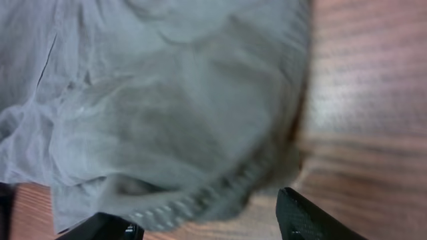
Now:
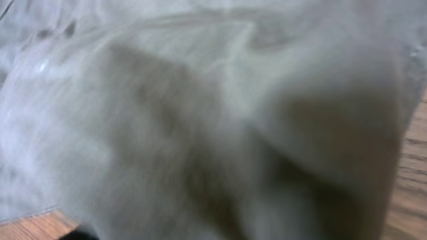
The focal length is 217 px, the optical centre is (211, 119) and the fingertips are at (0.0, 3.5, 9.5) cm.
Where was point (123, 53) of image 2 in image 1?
[126, 91]
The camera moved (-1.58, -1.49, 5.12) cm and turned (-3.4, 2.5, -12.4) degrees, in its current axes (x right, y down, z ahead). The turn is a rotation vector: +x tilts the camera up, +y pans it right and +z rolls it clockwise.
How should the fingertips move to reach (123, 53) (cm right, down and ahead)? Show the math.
Same point in image 1: (126, 91)
Lens distortion: small
With the camera's turn undone = (126, 91) rotated by (3.4, -2.5, 12.4) degrees = (124, 58)
Shift in y = 58 - 53 = 5 px, too small to triangulate
Depth by eye ≈ 13.7 cm
Right of the camera = (x - centre x) * depth / focal length = (123 - 211) * 13.7 / 217 = -5.6 cm
Down from the camera = (y - centre y) * depth / focal length = (53 - 119) * 13.7 / 217 = -4.2 cm
Offset = (right, down, depth) - fingertips = (-5.6, -4.2, 13.7) - (0.0, 3.5, 9.5) = (-5.6, -7.7, 4.2) cm
Between the fingers? no
